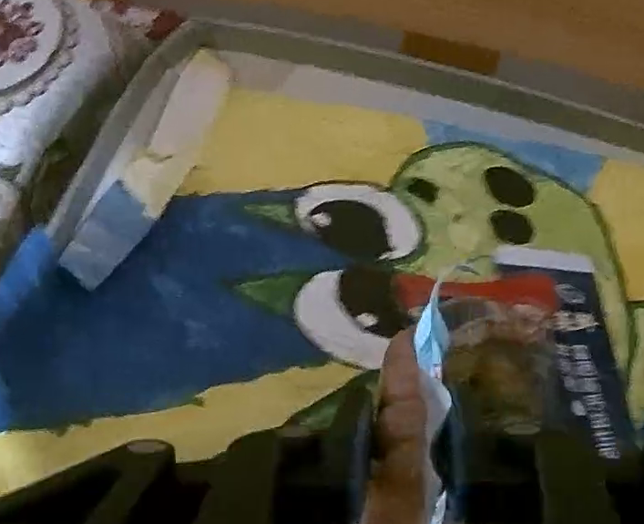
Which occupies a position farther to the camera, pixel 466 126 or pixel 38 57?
pixel 466 126

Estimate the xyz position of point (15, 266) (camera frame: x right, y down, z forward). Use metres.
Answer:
(-0.093, 0.002, 0.190)

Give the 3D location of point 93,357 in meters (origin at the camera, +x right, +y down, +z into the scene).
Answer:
(-0.075, 0.031, 0.209)

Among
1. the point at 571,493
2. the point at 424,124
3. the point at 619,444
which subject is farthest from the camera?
the point at 424,124

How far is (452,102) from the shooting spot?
0.990 feet

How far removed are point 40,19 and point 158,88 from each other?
0.060 m

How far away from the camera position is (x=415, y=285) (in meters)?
0.255

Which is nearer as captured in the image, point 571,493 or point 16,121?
point 571,493

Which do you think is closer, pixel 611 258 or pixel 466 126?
pixel 611 258

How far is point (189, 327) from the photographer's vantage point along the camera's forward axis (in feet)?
0.753

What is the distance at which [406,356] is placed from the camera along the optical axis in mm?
143

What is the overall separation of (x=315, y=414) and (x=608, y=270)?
144mm

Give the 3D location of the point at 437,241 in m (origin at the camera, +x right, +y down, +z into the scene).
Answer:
(0.047, -0.008, 0.270)

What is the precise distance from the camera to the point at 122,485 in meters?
0.086

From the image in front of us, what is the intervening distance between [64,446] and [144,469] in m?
0.114

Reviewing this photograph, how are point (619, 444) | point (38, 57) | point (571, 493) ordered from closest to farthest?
1. point (571, 493)
2. point (619, 444)
3. point (38, 57)

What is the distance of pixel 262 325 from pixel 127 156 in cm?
8.4

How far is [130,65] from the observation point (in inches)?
10.78

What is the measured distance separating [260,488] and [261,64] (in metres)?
0.248

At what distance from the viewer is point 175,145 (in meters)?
0.271

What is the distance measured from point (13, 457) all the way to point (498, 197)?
0.219 m

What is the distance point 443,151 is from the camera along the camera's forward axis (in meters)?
0.298

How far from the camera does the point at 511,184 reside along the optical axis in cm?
29.3
